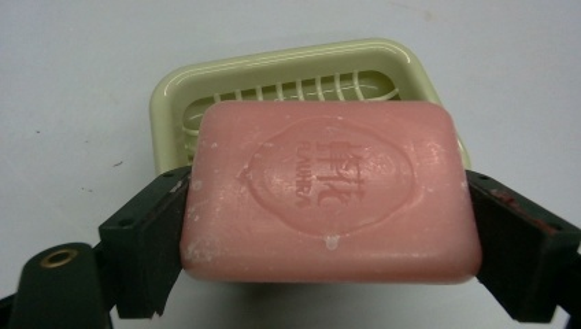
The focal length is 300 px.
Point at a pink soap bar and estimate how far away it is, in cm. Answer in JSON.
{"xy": [329, 196], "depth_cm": 7.3}
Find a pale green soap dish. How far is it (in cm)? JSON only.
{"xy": [362, 70], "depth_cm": 14.6}
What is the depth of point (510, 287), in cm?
6.7
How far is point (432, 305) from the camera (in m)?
0.128
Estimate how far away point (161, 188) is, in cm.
7.6
